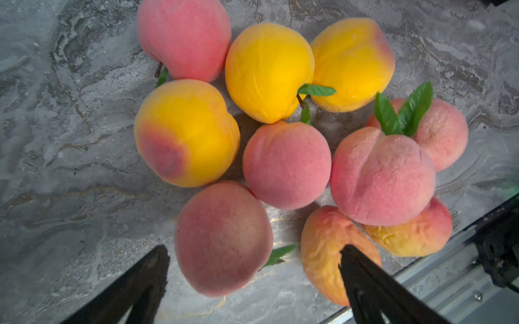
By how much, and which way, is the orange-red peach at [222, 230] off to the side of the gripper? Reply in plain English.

Estimate: 0.8 inches left.

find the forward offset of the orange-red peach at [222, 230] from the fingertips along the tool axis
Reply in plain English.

Around 0.8 inches forward.

